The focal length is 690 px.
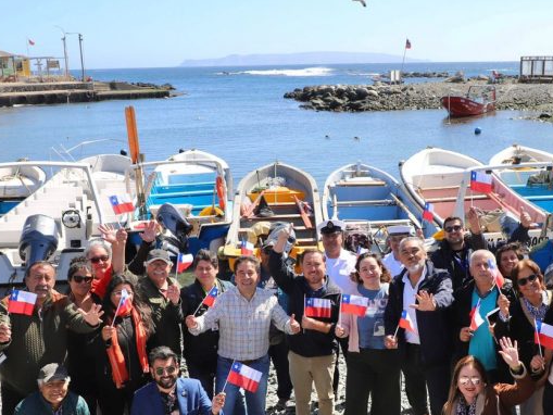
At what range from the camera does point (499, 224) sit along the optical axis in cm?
1189

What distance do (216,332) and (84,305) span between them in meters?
1.08

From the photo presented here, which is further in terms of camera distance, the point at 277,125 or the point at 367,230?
the point at 277,125

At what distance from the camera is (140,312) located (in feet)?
18.1

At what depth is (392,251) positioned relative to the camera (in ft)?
23.9

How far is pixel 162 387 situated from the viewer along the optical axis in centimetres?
505

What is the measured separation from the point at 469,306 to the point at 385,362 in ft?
2.72

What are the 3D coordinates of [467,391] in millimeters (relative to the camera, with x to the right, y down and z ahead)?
(1304, 1260, 4545)

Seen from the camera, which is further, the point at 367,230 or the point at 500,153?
the point at 500,153

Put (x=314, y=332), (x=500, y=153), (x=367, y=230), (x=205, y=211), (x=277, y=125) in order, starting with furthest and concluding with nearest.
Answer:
(x=277, y=125) > (x=500, y=153) > (x=205, y=211) > (x=367, y=230) > (x=314, y=332)

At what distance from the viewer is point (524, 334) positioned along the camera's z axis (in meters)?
4.71

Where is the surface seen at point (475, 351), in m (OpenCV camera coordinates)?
(1.45, 1.05, 4.87)

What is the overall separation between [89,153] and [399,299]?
40.1m

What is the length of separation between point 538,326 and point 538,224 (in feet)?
26.4

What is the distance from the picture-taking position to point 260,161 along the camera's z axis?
37.9m

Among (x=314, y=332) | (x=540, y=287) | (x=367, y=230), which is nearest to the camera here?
(x=540, y=287)

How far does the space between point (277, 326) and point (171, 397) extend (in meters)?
1.02

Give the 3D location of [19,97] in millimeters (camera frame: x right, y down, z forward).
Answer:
(-27670, -11876, 78854)

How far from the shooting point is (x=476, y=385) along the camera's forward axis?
452cm

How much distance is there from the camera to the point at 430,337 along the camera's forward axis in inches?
201

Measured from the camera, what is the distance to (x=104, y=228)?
26.9 ft

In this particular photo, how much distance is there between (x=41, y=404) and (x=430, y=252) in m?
3.70

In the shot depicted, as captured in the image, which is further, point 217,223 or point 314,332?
point 217,223
